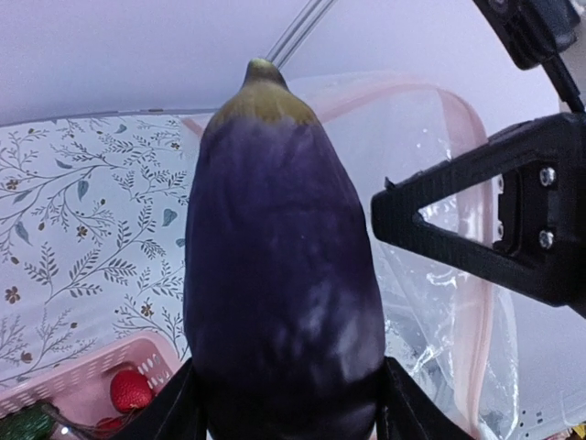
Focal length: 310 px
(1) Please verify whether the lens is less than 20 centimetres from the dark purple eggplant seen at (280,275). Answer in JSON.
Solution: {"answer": true}
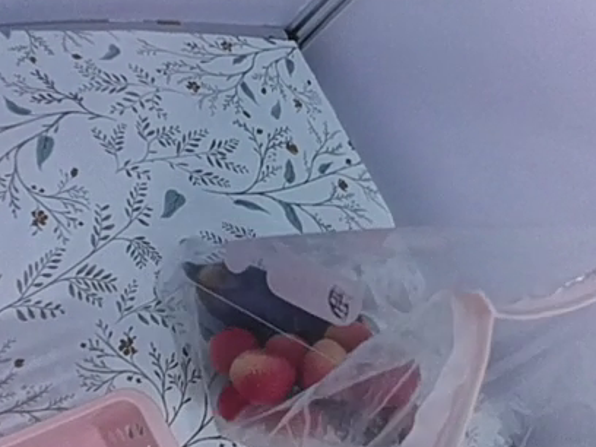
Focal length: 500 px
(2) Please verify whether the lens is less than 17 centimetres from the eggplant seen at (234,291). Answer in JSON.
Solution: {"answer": false}
